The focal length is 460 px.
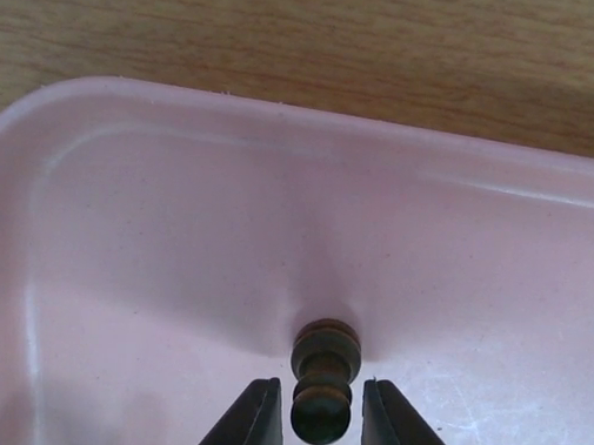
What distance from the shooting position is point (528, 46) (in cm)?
8.6

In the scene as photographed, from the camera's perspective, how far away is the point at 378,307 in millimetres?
101

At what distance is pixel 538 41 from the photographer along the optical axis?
86 mm

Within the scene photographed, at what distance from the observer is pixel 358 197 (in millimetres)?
95

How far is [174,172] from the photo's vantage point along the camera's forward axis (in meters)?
0.098

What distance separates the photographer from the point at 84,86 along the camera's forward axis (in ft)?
0.276

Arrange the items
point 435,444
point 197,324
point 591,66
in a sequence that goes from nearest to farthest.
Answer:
point 435,444
point 591,66
point 197,324

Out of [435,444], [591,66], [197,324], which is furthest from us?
[197,324]

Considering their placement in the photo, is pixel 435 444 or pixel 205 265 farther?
pixel 205 265

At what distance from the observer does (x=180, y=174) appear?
98mm

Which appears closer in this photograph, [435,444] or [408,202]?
[435,444]

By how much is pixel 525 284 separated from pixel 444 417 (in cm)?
3.8

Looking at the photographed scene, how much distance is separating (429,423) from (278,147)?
7.4 cm

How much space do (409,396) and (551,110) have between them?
0.069 metres

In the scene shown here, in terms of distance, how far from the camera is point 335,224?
97 mm

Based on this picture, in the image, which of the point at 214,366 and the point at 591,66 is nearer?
the point at 591,66

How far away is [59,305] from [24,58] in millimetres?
54

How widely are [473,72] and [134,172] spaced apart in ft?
0.234

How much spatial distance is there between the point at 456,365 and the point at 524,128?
54mm

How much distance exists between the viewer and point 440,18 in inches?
3.41

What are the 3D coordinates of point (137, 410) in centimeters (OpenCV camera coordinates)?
(-4.0, 4.7, 11.4)

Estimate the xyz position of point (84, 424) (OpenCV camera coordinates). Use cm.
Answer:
(-5.4, 5.2, 11.7)

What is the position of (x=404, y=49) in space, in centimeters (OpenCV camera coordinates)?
(2.1, -3.3, 8.9)
